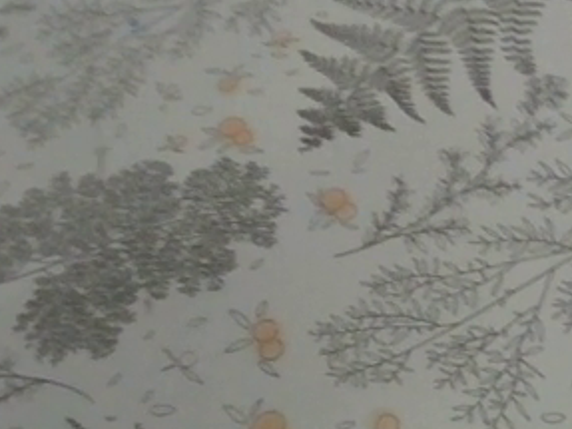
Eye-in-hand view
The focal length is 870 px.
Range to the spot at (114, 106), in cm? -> 39.7 cm
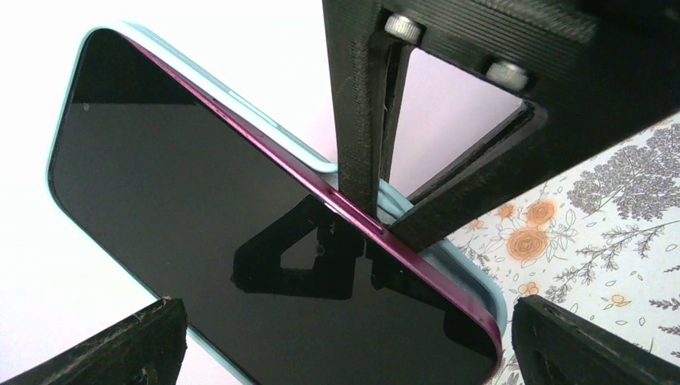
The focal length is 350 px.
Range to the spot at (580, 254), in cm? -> 31.4 cm
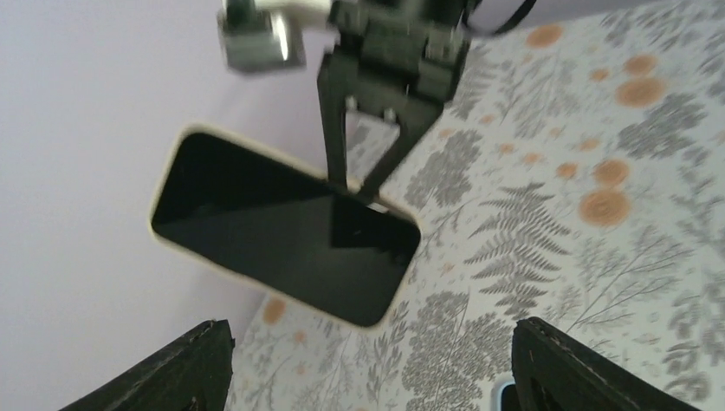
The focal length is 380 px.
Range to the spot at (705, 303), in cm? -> 27.4 cm
